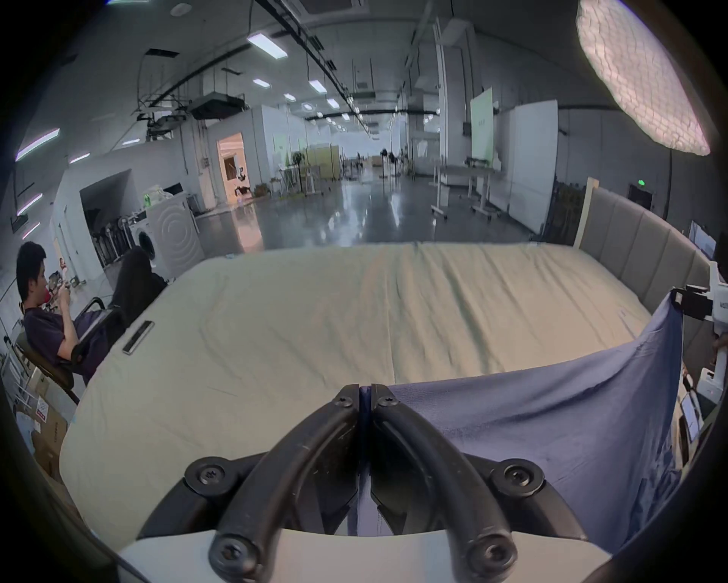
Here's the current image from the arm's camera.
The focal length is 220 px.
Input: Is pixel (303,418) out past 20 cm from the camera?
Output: Yes.
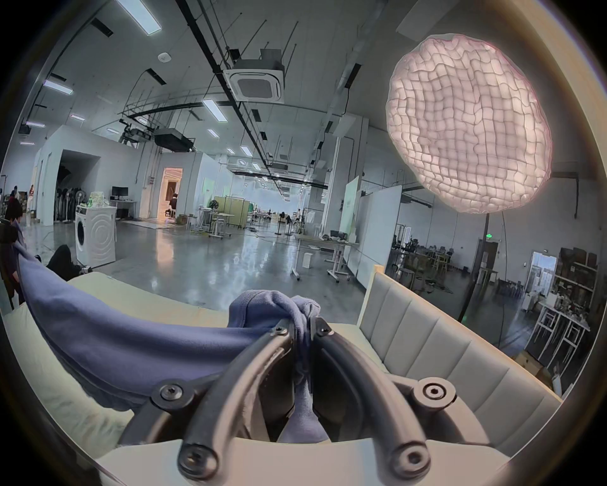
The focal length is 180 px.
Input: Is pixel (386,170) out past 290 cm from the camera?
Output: Yes.
